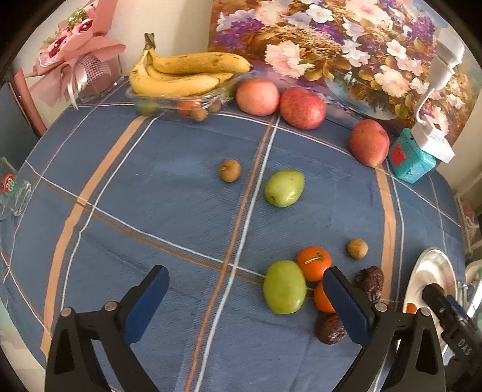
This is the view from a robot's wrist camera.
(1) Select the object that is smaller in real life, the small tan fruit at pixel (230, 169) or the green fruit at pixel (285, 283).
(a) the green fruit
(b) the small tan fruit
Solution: b
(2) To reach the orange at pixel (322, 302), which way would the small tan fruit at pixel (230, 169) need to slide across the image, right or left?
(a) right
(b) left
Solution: a
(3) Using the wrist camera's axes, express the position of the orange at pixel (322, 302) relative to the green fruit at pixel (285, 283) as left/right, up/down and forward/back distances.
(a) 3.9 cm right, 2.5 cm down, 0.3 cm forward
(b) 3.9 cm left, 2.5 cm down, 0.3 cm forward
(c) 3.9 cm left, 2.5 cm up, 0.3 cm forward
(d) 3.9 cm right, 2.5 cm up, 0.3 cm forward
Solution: a
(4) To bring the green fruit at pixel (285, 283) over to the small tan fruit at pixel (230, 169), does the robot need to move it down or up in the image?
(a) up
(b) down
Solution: a
